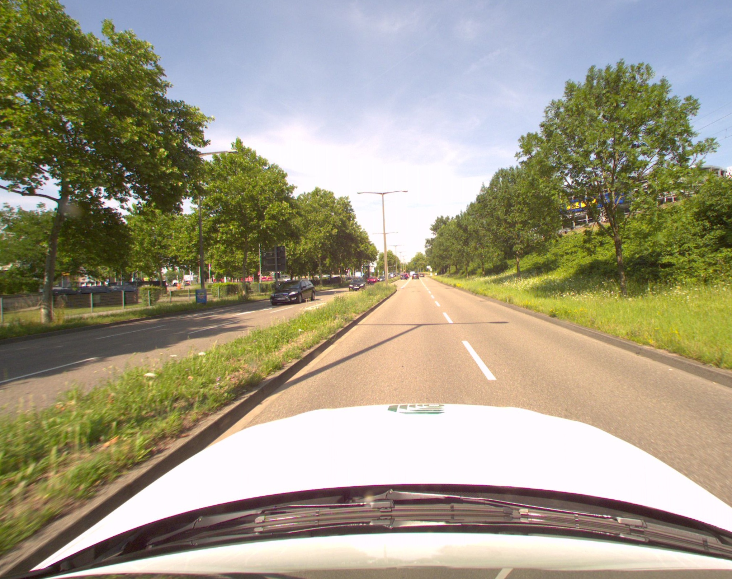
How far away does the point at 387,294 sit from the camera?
910 inches

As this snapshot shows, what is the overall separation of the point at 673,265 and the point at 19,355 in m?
23.3

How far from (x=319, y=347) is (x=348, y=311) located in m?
5.66

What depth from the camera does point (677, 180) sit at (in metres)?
9.69

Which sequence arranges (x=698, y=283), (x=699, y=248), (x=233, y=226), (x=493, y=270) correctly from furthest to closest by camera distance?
(x=493, y=270), (x=233, y=226), (x=699, y=248), (x=698, y=283)

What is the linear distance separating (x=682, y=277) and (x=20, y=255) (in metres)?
42.1

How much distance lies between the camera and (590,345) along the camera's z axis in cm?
674

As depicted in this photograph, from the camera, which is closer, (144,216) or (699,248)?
(699,248)

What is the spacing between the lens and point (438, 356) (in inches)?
249

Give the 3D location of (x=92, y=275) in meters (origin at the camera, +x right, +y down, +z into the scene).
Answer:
(-23.08, -1.30, 33.33)

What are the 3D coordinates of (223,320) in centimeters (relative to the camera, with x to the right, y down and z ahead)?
(-587, 124, 1580)

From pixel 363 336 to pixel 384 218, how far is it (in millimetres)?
28423

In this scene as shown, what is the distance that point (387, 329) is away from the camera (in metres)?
9.97

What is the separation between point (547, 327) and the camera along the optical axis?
9.12m

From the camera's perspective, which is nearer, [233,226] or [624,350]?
[624,350]

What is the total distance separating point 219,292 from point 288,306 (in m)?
24.5

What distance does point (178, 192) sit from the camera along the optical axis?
52.4 ft

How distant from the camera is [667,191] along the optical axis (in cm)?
1059

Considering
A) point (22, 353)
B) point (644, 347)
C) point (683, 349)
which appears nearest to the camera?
point (683, 349)

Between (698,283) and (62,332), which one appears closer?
(698,283)

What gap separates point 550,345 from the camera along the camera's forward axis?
6.86m

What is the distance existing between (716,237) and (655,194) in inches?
144

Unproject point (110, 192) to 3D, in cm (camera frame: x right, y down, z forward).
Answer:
(-1204, -465, 1827)
